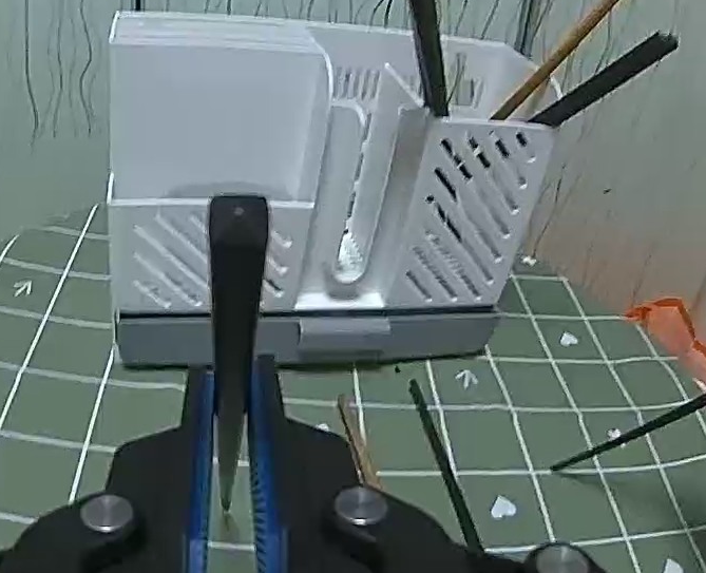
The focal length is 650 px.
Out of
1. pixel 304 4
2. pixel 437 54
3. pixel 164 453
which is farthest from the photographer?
pixel 304 4

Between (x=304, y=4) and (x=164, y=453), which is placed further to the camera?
(x=304, y=4)

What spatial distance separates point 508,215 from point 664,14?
538 millimetres

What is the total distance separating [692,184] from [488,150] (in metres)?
0.668

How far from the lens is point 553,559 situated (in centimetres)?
7.5

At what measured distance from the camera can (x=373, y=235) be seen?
35.2 cm

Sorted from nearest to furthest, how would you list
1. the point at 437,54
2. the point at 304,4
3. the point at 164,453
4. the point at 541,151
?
the point at 164,453, the point at 437,54, the point at 541,151, the point at 304,4

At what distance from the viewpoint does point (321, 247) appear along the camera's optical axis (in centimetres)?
35.1

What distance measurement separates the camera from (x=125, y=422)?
1.057 ft

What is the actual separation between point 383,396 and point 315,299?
0.232 feet

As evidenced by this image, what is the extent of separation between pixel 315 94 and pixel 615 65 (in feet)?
0.514

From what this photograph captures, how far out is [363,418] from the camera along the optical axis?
365 millimetres

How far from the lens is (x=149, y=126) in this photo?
30.0 cm

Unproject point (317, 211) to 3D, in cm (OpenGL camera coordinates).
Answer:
(-1.8, 3.9, -33.7)

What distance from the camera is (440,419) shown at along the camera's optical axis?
37.5 cm

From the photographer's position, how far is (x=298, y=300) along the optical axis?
1.212 ft

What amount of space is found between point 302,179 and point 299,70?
0.183 feet

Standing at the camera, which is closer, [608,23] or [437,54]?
[437,54]

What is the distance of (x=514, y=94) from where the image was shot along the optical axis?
354mm

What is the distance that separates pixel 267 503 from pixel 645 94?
827mm

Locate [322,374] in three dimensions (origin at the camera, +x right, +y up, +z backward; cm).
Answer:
(-1.8, -5.2, -38.8)

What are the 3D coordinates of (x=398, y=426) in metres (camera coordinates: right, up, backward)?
(0.027, -0.079, -0.364)

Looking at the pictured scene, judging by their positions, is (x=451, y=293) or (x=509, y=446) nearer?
(x=509, y=446)
